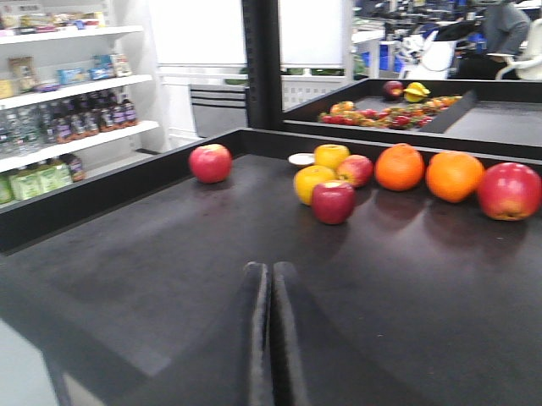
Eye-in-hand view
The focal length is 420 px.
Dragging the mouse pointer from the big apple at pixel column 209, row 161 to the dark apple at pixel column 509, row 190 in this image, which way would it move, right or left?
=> right
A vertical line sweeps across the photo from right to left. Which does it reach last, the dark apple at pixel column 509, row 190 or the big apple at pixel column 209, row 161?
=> the big apple
